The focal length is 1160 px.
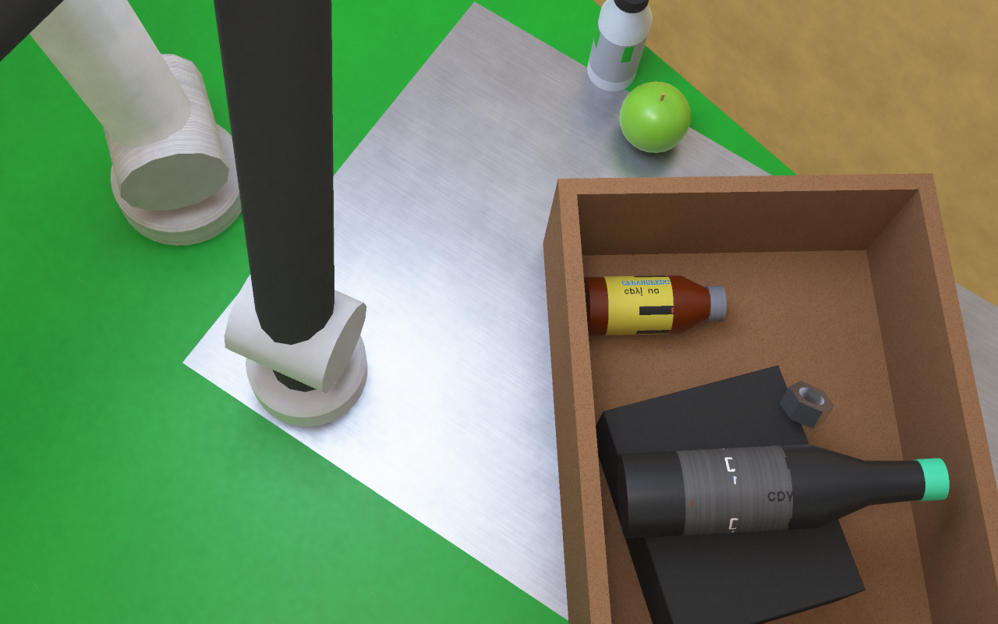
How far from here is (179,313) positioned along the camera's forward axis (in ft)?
3.180

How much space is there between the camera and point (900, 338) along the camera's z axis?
96.0 centimetres

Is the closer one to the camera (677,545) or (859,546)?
(677,545)

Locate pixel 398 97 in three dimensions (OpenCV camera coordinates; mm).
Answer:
(-91, -195, 1057)

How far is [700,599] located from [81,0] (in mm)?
580

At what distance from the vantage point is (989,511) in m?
0.827

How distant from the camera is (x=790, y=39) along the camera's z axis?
143.3 centimetres

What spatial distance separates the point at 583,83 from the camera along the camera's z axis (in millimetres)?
1074

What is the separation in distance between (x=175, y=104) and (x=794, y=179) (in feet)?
1.569

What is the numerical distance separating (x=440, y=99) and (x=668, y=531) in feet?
1.500

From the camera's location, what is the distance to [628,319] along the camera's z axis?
94.5 cm

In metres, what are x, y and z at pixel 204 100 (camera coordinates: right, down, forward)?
(-0.233, -0.167, 0.919)

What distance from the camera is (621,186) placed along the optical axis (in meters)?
0.903

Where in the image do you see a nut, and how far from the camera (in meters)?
(806, 404), 0.871 meters

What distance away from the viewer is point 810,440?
96.0 cm

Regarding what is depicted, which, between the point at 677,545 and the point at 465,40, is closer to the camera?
the point at 677,545

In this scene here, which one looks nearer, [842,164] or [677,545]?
[677,545]

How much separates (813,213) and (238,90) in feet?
1.745
